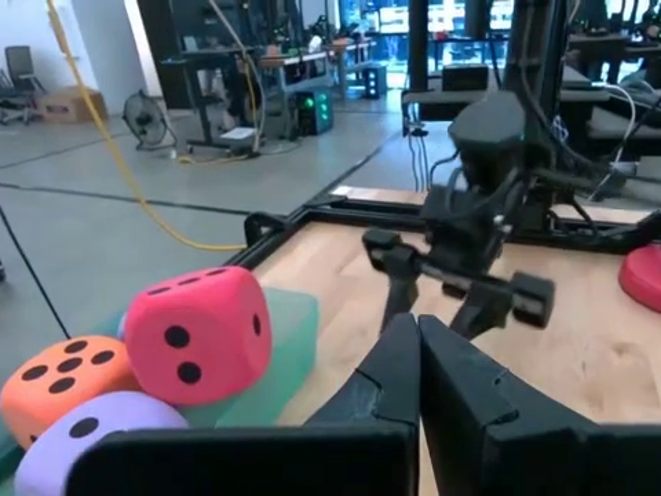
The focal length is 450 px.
Operator: Compare point (134, 234) with the red die seen at (198, 331): which one is closer to the camera?
Robot: red die seen at (198, 331)
Operator: Find the depth of point (364, 196). I need it in centimeters. Leave out the unit.
Robot: 83.0
Operator: Measure the red die seen at (198, 331) to point (428, 302), straight line. I need it in centimeters. Leave out the unit.
Robot: 30.7
Operator: What distance separates point (18, 50) from the camera? I need it in centimeters. Leave out the unit.
Robot: 594.7
Operator: Report the depth value at point (296, 422). I need it in centimeters. Leave out the unit.
Robot: 38.6
Operator: How far into the scene is point (464, 181), counting from the camera? I need it in centimeters. Leave out the unit.
Robot: 39.8
Operator: i need the depth for point (546, 379)
I need it in centimeters. Leave out the unit.
Robot: 39.8
